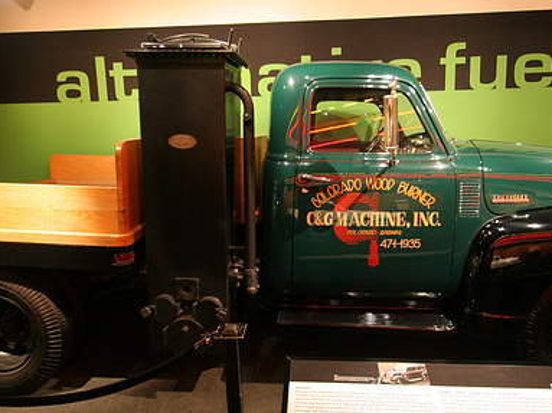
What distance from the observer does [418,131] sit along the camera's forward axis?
2.47 meters

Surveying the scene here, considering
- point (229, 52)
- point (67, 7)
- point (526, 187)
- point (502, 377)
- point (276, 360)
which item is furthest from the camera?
point (67, 7)

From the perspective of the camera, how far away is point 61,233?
86.3 inches

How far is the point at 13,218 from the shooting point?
2.24 meters

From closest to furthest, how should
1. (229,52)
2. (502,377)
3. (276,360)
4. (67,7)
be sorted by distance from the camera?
(502,377)
(229,52)
(276,360)
(67,7)

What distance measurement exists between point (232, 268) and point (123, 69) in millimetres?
2753

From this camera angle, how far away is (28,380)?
2444 mm

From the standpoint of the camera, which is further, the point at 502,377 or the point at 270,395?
the point at 270,395

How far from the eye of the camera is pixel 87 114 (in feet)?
14.0

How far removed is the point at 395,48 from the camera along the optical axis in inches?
149

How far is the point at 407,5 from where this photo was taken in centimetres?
372

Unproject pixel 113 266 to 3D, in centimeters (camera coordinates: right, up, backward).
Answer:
(-82, -31, -220)

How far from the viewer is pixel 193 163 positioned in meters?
2.08

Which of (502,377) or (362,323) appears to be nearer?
(502,377)

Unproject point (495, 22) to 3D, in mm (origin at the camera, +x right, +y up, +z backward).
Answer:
(1943, 1631, -3663)

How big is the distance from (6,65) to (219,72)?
3.39 meters

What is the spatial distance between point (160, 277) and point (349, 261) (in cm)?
103

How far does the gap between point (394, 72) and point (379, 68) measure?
3.5 inches

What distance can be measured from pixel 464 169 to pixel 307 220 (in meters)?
0.92

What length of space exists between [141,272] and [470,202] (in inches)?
72.8

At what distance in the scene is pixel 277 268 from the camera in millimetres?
2453

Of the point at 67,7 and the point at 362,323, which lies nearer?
the point at 362,323

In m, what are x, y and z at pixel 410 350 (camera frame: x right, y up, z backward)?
(0.90, -0.97, -2.81)
